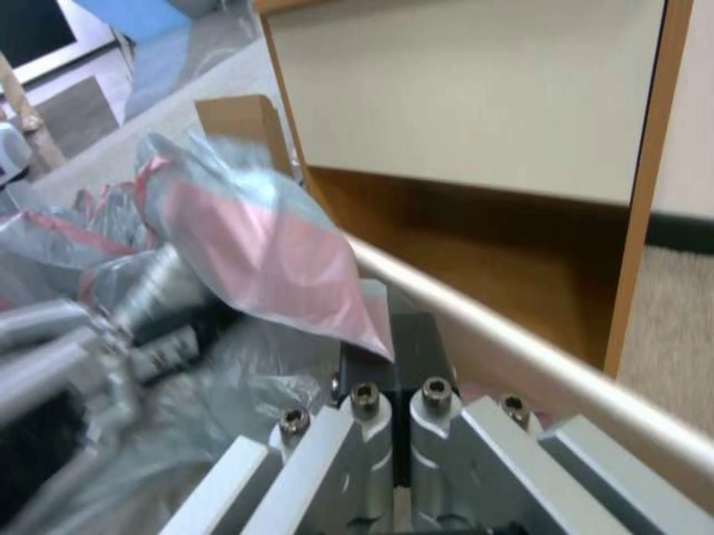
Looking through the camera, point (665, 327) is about 56.3 centimetres away.
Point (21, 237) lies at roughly 68.9 centimetres from the camera.
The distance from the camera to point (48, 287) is 72.4 centimetres.
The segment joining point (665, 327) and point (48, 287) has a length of 111.6 centimetres.
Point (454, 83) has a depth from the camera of 34.6 centimetres.
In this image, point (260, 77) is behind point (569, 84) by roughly 170.1 centimetres.
